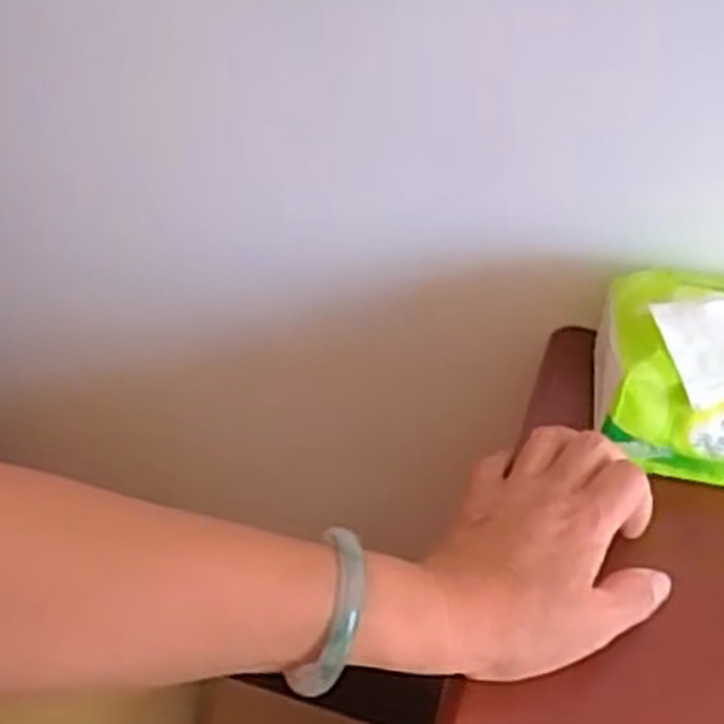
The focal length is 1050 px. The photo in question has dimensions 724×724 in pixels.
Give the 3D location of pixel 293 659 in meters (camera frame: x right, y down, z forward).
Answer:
(-0.026, 0.116, 0.411)

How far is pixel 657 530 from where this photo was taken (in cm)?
52.2

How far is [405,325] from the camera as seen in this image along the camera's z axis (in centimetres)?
70.2

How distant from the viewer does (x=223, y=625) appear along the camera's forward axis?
0.401 m

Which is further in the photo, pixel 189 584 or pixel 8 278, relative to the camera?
pixel 8 278

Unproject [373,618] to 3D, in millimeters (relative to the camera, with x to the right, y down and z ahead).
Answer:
(5, 102, 417)

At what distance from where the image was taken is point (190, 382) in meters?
0.805

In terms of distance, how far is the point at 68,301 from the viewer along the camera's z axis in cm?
79.0

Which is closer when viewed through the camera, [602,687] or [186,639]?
[186,639]

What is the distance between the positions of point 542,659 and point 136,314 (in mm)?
450

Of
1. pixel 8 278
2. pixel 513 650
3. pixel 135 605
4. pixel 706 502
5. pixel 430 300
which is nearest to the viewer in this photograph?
pixel 135 605

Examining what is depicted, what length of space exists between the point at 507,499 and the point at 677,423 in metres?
0.097

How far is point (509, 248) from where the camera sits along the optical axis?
0.625 metres

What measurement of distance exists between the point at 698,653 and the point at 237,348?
0.410 meters

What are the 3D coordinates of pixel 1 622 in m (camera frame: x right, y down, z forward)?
(-0.120, 0.087, 0.358)

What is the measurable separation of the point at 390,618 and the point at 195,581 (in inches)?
3.13

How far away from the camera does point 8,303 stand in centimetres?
80.4

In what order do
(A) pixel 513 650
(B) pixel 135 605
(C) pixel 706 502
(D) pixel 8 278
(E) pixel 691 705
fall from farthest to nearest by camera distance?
(D) pixel 8 278 > (C) pixel 706 502 > (E) pixel 691 705 > (A) pixel 513 650 > (B) pixel 135 605

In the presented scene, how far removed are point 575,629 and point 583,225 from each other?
25.1 cm

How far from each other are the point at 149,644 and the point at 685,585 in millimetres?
265

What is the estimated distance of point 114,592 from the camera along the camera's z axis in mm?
378

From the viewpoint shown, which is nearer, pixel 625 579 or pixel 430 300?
pixel 625 579

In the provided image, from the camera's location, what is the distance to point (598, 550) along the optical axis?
1.478 ft
